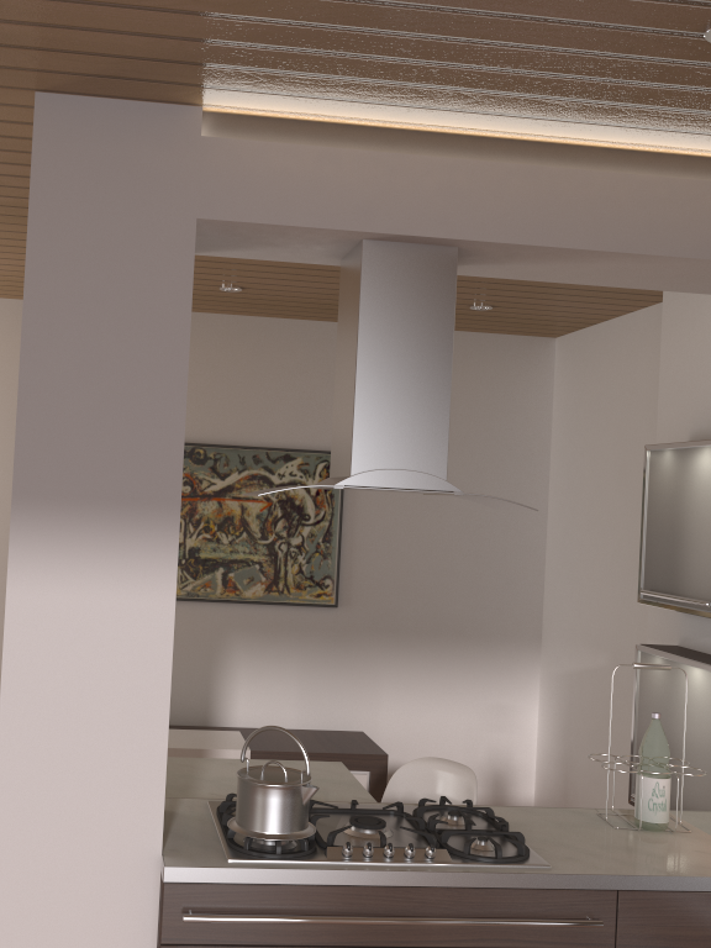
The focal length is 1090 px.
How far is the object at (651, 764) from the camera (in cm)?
305.8
